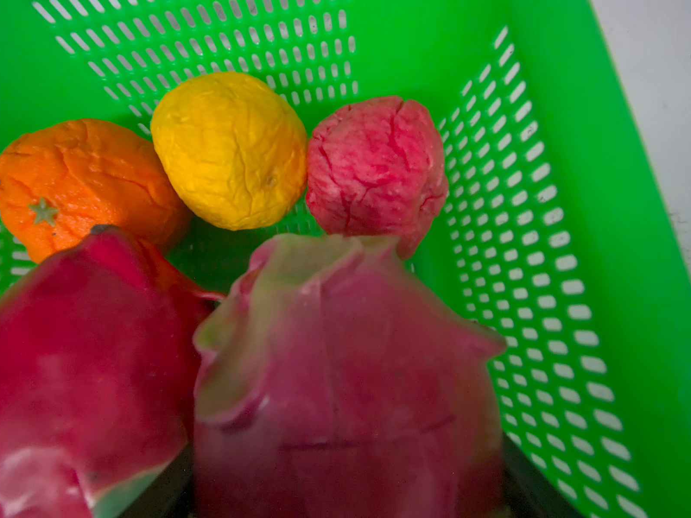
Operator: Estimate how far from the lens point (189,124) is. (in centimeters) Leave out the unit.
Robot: 11.7
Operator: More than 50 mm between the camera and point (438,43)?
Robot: yes
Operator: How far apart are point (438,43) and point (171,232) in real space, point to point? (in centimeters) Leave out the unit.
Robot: 15.5
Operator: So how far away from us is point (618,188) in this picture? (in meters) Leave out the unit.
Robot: 0.078
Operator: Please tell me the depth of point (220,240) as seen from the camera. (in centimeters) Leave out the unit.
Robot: 18.2
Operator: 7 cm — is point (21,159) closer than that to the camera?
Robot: no
